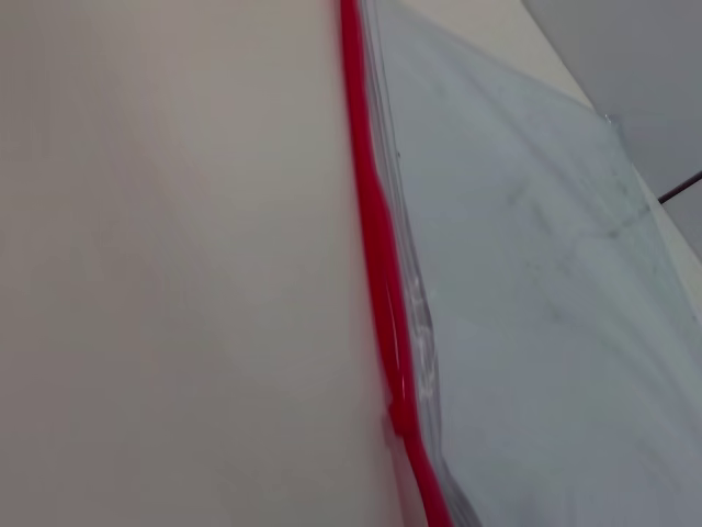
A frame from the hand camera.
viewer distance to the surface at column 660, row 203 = 45.4 centimeters
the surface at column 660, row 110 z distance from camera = 43.9 centimeters
